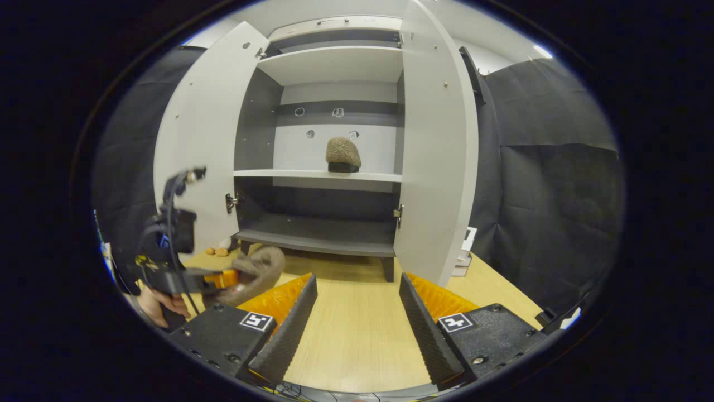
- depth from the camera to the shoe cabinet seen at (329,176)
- about 38.9 centimeters
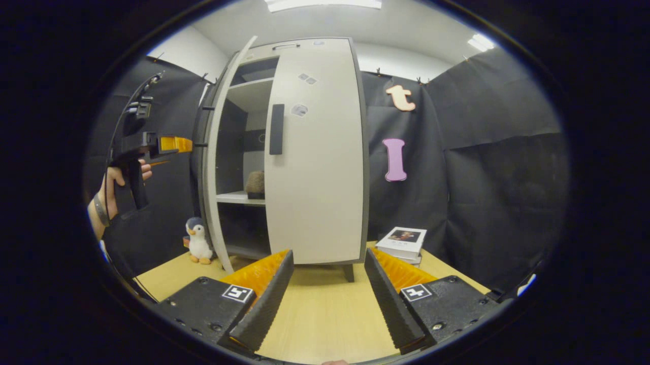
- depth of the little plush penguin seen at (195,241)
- about 44.6 centimeters
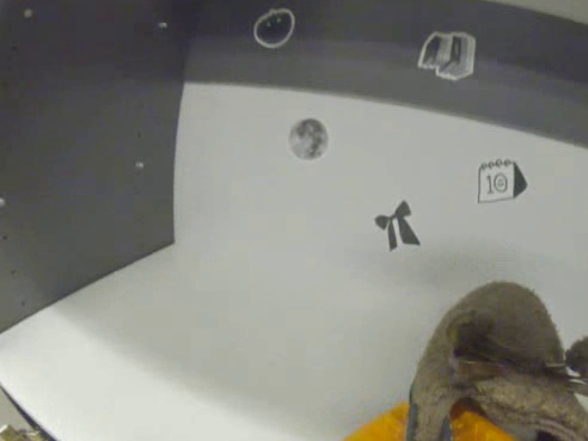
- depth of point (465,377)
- about 12.4 centimeters
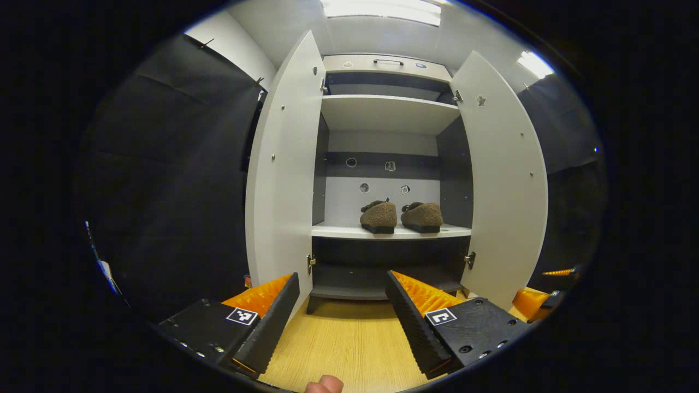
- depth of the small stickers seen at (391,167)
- about 68.2 centimeters
